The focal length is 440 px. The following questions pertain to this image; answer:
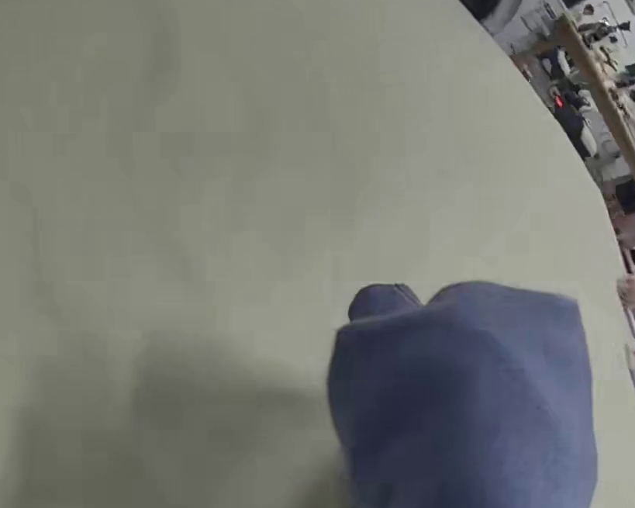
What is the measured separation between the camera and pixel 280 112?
0.958ft

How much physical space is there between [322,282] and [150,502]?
0.495ft

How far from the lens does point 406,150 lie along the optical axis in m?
0.390

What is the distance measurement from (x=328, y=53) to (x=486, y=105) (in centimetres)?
36.9

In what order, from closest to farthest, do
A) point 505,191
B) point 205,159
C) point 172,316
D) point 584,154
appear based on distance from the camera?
point 172,316
point 205,159
point 505,191
point 584,154

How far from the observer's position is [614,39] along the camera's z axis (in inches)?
200.23

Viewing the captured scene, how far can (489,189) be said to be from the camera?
49.9cm

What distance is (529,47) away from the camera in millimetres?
1410

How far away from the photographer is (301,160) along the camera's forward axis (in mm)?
288

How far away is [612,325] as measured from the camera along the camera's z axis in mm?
697

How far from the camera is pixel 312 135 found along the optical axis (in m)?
0.306

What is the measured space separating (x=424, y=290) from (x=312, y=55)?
0.208 meters

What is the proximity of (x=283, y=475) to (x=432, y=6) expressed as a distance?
713 millimetres

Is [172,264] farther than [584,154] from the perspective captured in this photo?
No

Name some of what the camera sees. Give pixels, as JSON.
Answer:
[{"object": "fabric", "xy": [458, 459]}]

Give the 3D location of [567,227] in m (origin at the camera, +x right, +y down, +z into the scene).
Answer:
(0.446, -0.061, 0.713)

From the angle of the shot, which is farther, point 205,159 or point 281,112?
point 281,112

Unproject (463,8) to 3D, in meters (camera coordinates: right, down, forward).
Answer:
(0.260, -0.531, 0.827)
